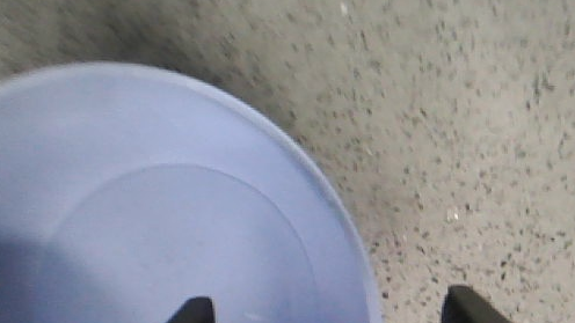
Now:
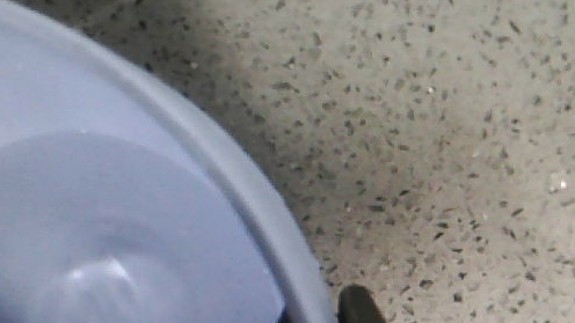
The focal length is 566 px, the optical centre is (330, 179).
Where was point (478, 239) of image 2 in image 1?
[399, 253]
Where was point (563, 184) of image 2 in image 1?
[456, 216]
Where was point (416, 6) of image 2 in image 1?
[359, 96]
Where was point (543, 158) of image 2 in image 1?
[442, 198]
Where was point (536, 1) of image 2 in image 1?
[436, 96]
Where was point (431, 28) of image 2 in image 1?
[369, 111]
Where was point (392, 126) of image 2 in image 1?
[342, 175]
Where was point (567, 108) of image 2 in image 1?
[457, 165]
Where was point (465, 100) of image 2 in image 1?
[391, 158]
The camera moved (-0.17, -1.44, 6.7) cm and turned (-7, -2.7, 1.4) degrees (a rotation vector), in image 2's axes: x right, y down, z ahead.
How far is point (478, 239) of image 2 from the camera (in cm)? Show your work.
Same point in image 1: (399, 253)
Lens distortion: small
Corrected for the turn = (399, 253) rotated by (7, 2.7, -1.4) degrees = (427, 182)
Shift in y = 182 − 239 = -57 px
Pixels from centre = 182 − 179 = 3 px
Depth = (focal length × move down − pixels from centre × move ahead) ÷ shift = (566 × (-1.44) − 3 × 6.7) ÷ (-57) = (-815.04 − 20.1) ÷ (-57) = -835.14 ÷ (-57) = 14.7 cm
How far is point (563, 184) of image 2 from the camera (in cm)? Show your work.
Same point in image 1: (456, 216)
Lens distortion: small
Corrected for the turn = (456, 216) rotated by (7, 2.7, -1.4) degrees = (484, 143)
Shift in x = 484 − 563 = -79 px
Pixels from centre = 484 − 330 = 154 px
Depth = (focal length × move right − pixels from centre × move ahead) ÷ shift = (566 × (-0.17) − 154 × 6.7) ÷ (-79) = (-96.22 − 1031.8) ÷ (-79) = -1128.02 ÷ (-79) = 14.3 cm
